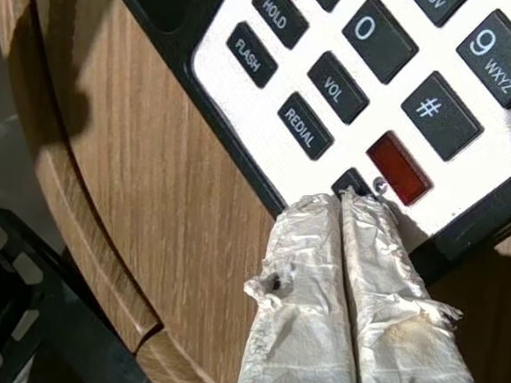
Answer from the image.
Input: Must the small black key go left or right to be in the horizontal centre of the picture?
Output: left
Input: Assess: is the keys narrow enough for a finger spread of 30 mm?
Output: yes
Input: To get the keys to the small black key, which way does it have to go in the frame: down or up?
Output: down
